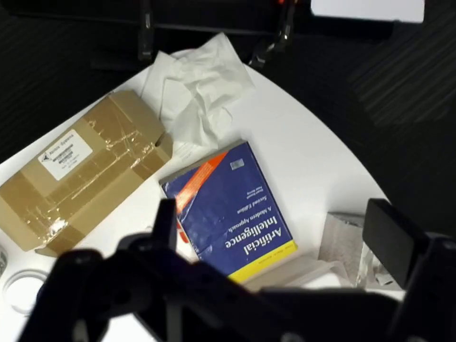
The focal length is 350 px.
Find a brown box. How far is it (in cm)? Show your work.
Position in the image: (87, 175)
Edge pixels: (10, 238), (156, 115)
Size in pixels = √((156 - 10)² + (238 - 115)²) = 191 px
Actual size ≈ 31.7 cm
Depth = focal length · actual size / size in pixels = 350 · 31.7 / 191 = 58.1 cm
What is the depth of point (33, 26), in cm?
125.6
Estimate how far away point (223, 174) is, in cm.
65.8
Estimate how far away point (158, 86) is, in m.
0.632
